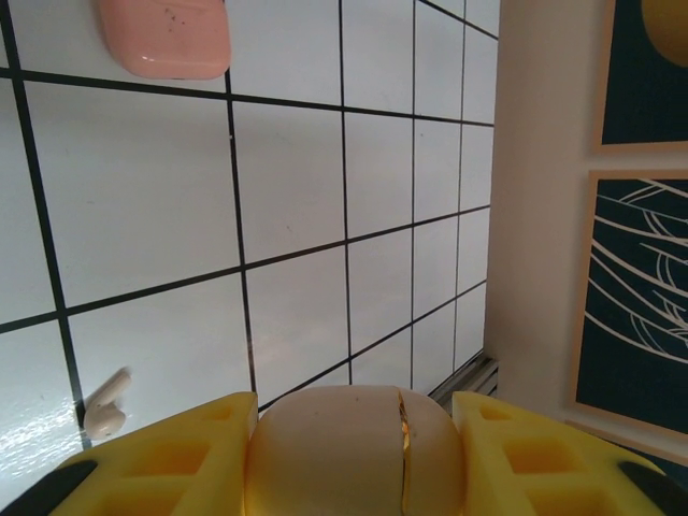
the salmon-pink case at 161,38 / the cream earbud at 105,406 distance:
7 inches.
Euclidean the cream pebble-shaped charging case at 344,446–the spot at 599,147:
22 inches.
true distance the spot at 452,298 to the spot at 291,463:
18 inches.
